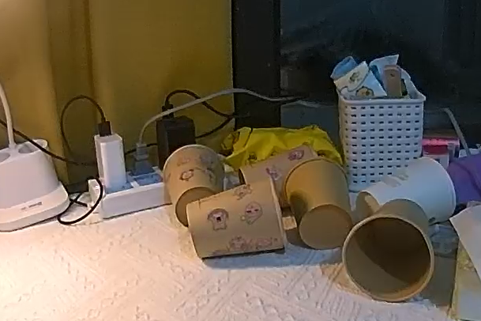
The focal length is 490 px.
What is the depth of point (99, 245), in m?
0.482
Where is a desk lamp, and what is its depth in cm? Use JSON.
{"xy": [25, 192], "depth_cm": 54.4}
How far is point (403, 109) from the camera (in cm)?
55.5
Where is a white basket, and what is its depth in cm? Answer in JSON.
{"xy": [381, 131], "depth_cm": 56.6}
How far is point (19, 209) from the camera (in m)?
0.531
